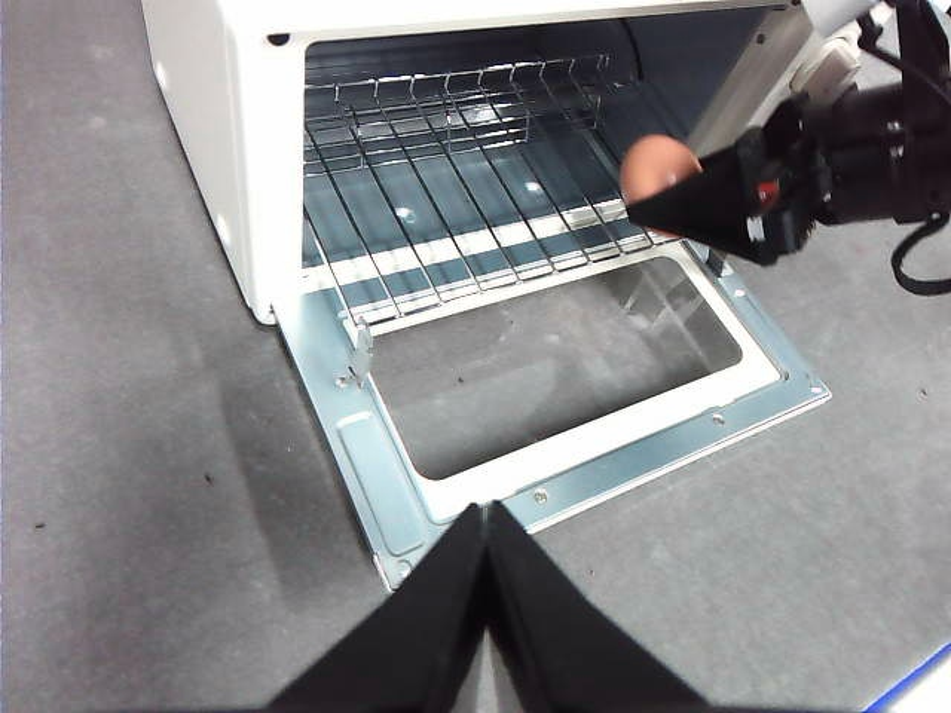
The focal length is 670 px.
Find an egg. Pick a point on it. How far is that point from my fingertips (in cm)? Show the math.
Where the fingertips would meet: at (492, 519), depth ≈ 12.3 cm
Egg: at (659, 162), depth ≈ 38.5 cm
Forward = object depth − fingertip depth = 38.5 − 12.3 = 26.2 cm
Right of the fingertips ≈ 9.7 cm
Down from the fingertips ≈ -14.1 cm
Total distance = √(forward² + right² + down²) = √(26.2² + 9.7² + (-14.1)²) = 31.3 cm
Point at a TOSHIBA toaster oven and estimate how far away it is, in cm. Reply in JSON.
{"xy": [404, 162], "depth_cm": 47.4}
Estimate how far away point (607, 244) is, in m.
0.46
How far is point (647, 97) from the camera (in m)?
0.52
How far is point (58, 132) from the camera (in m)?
0.43
